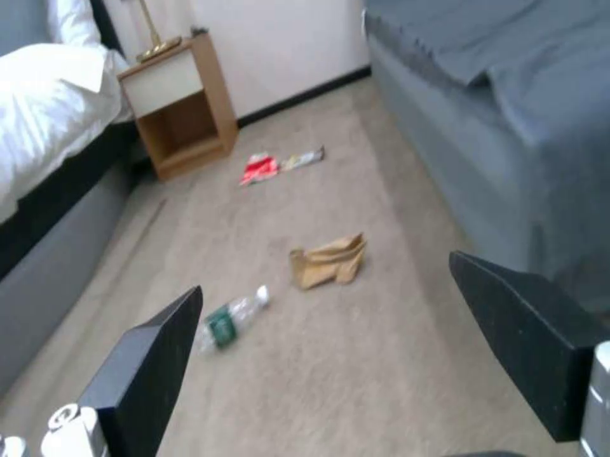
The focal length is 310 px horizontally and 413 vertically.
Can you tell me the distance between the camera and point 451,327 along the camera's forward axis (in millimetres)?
558

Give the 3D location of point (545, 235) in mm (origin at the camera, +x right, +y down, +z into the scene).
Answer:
(289, 10, 370)

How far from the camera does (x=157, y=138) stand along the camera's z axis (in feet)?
5.392

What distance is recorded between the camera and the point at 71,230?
111.2 centimetres

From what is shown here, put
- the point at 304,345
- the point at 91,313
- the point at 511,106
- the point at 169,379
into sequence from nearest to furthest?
the point at 169,379
the point at 511,106
the point at 304,345
the point at 91,313

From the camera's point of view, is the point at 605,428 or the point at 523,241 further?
the point at 523,241

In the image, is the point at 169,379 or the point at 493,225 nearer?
the point at 169,379

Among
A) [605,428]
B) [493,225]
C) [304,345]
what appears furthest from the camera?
[304,345]

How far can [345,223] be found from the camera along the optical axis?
87.6 centimetres

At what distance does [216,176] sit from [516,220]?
1248mm

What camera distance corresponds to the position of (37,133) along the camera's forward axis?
1.007 metres

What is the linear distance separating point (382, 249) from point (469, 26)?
1.313 ft

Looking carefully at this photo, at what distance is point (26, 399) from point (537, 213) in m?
1.134

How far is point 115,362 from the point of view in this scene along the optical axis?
0.086m

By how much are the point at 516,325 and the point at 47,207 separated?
4.426ft

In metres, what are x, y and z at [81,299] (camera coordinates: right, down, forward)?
(-0.767, 0.195, 1.062)

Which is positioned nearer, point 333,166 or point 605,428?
point 605,428

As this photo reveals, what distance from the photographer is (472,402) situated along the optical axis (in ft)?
1.524

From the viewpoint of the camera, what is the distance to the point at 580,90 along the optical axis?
0.346 m

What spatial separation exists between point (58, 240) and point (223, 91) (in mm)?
956

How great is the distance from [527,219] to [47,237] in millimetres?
1302

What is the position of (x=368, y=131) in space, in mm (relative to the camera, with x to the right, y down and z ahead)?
(258, -281, 1251)

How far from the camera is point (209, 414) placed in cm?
59.3
